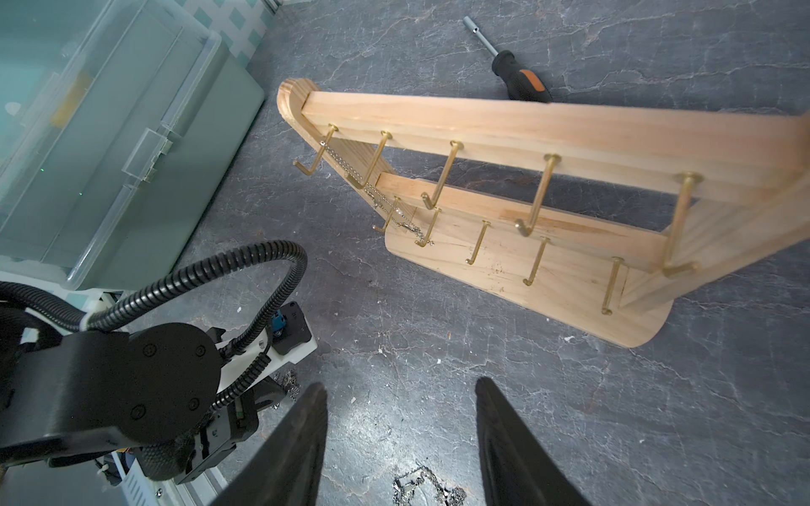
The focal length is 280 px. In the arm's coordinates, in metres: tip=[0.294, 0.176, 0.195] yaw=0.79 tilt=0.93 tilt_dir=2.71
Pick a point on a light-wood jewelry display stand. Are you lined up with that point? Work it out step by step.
Light-wood jewelry display stand: pixel (526, 127)
Going straight down, the gripper lands at: (485, 386)
Offset right in the picture ≈ 0.053 m
Offset up in the picture ≈ 0.097 m
Picture right, in the arm's axes = (cos(yaw), sin(yaw)) = (cos(0.79), sin(0.79)) = (0.704, 0.710)
Picture up, in the arm's axes = (-sin(yaw), cos(yaw)) = (-0.710, 0.704)
Move = offset right * picture right + offset up * picture up = 0.053 * (0.704, 0.710) + 0.097 * (-0.710, 0.704) = (-0.032, 0.106) m
Target = tip + move = (0.294, 0.176) + (-0.032, 0.106) = (0.262, 0.282) m
Distance to move = sqrt((-0.032)^2 + 0.106^2) = 0.111 m
Lined up (within 0.02 m)? 0.111 >= 0.02, so no
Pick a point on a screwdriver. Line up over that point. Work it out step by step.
Screwdriver: pixel (522, 80)
Going straight down, the gripper lands at: (485, 386)
Offset right in the picture ≈ 0.071 m
Offset up in the picture ≈ 0.271 m
Picture right, in the arm's axes = (cos(yaw), sin(yaw)) = (cos(0.79), sin(0.79)) = (0.704, 0.710)
Picture up, in the arm's axes = (-sin(yaw), cos(yaw)) = (-0.710, 0.704)
Move = offset right * picture right + offset up * picture up = 0.071 * (0.704, 0.710) + 0.271 * (-0.710, 0.704) = (-0.142, 0.241) m
Target = tip + move = (0.294, 0.176) + (-0.142, 0.241) = (0.152, 0.417) m
Distance to move = sqrt((-0.142)^2 + 0.241^2) = 0.280 m
Lined up to begin with (within 0.02 m)? 0.280 >= 0.02, so no
